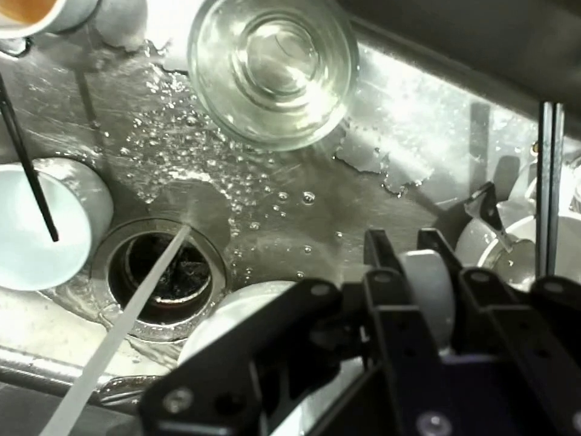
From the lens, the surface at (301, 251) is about 39.1 cm away.
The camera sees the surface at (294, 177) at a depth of 37.0 cm.
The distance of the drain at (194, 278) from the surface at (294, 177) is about 13.4 cm.
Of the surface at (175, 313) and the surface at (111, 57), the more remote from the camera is the surface at (175, 313).
